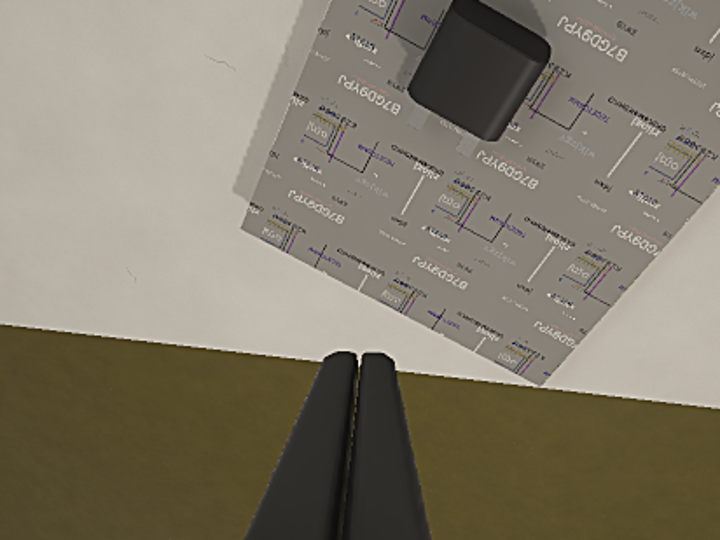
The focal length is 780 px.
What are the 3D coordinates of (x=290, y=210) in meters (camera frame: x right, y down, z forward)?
(-0.032, -0.028, 0.363)

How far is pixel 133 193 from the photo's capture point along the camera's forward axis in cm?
40.6

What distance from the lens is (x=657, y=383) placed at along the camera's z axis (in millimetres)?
378

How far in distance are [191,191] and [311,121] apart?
92 millimetres

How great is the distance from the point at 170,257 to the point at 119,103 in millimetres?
89

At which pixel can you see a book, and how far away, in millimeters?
[636,88], 280 millimeters

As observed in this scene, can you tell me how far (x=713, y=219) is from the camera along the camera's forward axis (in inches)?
12.49

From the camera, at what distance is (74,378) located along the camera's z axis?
6.440 ft

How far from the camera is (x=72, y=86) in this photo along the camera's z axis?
377mm

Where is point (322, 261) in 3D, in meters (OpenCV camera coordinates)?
(-0.018, -0.004, 0.376)

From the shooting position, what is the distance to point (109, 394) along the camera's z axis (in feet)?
6.431

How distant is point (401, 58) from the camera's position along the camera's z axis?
302 millimetres

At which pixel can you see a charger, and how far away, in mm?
(476,72), 270 mm

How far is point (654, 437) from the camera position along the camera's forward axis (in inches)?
59.91

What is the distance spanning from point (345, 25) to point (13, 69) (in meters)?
0.179
